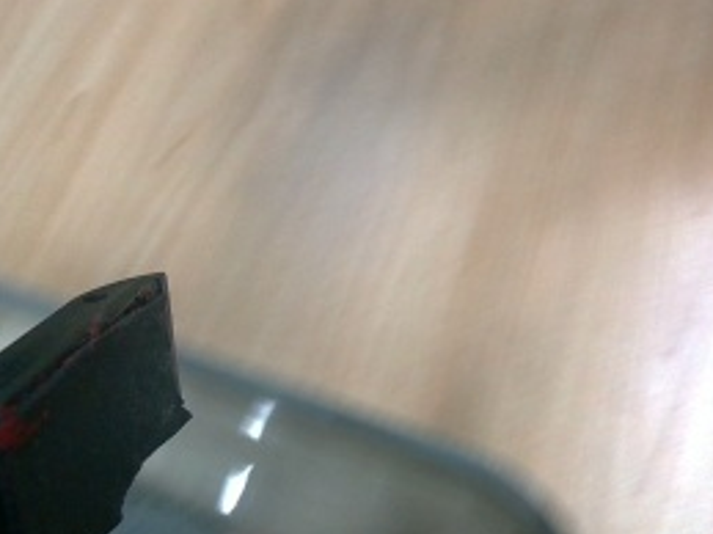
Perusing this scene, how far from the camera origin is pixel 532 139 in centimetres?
24.6

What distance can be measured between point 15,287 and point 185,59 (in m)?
0.129

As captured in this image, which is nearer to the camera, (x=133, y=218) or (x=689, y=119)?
(x=689, y=119)

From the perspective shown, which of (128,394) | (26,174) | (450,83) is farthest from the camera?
(26,174)

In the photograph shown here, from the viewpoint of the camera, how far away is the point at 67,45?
31.0 centimetres

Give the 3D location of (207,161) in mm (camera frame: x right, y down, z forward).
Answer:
(-65, -47, 270)

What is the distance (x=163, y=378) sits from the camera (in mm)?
88

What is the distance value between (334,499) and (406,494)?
0.025 m

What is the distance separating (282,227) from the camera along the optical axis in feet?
0.826

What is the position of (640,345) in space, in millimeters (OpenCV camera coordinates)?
(103, 28, 208)

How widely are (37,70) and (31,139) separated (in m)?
0.040

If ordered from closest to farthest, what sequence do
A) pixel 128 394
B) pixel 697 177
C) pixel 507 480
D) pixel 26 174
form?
pixel 128 394, pixel 507 480, pixel 697 177, pixel 26 174

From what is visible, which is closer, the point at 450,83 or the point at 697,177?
the point at 697,177

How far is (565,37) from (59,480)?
26.3 cm

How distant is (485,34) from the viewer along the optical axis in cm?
26.8

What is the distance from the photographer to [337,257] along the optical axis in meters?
0.242

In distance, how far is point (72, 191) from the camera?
27.8 cm

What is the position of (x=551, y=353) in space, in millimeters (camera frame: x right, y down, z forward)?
(72, 32, 213)

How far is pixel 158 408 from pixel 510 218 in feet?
0.583

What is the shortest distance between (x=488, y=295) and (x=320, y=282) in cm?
6.6

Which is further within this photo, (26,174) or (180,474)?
(26,174)

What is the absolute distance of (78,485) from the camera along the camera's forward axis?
0.228 feet

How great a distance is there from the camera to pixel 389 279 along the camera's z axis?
9.25 inches
